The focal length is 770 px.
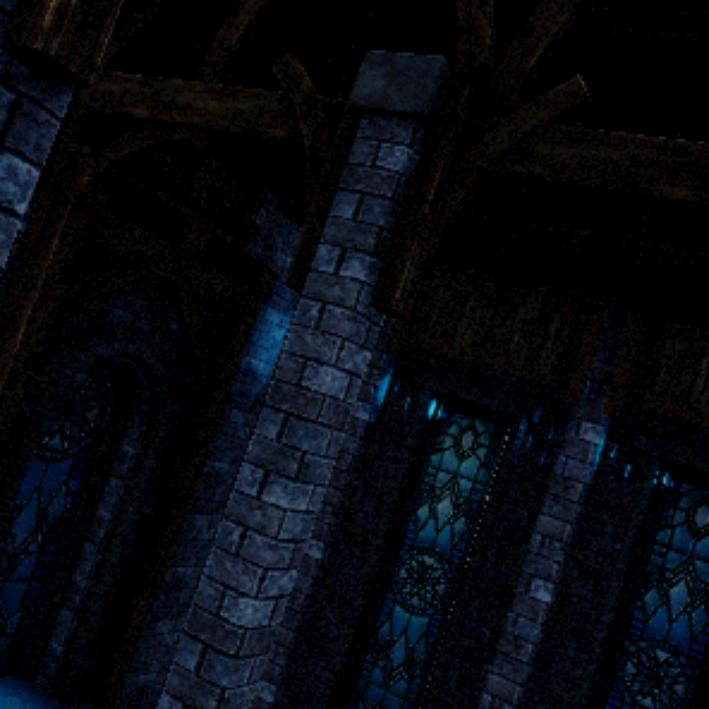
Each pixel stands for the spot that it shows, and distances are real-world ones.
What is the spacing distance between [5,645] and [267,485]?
5.40 metres

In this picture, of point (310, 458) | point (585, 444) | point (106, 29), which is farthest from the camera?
point (585, 444)

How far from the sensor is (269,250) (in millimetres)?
10438

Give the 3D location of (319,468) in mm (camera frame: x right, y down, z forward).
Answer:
(-232, 802, 5356)

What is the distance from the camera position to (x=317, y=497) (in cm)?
542

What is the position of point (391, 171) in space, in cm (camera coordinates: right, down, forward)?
(27, -127, 537)

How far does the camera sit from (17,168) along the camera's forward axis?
2878 mm

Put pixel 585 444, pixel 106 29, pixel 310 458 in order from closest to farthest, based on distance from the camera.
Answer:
1. pixel 106 29
2. pixel 310 458
3. pixel 585 444

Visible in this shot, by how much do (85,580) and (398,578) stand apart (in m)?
3.90

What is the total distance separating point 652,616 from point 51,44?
859 cm

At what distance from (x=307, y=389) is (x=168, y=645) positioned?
22.9 ft

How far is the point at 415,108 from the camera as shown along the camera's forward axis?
5307 millimetres

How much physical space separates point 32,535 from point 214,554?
4.35 m

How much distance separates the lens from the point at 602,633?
8573 mm

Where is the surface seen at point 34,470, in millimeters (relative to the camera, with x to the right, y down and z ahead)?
(-3467, 1280, 8511)

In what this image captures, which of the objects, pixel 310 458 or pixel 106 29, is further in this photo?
pixel 310 458

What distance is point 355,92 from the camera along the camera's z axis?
5.56m

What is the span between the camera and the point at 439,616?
9780mm

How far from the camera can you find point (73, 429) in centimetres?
883

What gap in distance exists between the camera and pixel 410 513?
33.7 ft

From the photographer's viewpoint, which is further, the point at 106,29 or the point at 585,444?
the point at 585,444

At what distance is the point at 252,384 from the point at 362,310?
5770 millimetres
